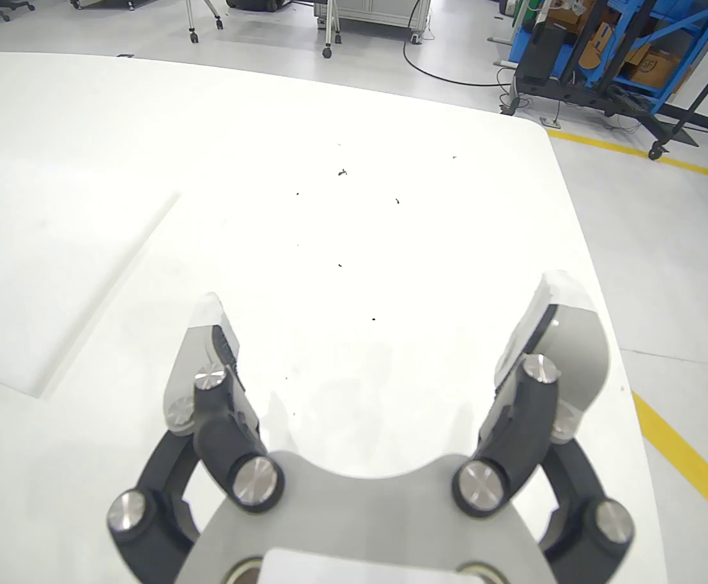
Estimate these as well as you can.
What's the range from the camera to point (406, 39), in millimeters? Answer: 2497 millimeters, roughly.
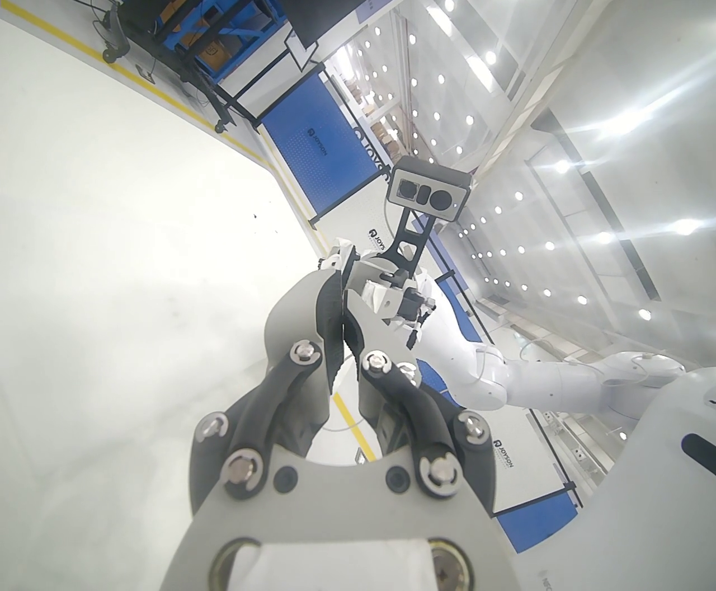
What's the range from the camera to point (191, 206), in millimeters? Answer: 392 millimeters, roughly.
